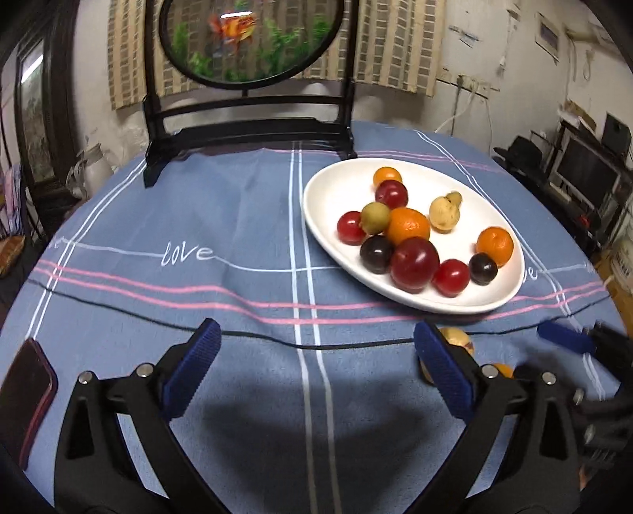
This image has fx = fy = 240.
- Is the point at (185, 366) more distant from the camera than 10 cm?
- No.
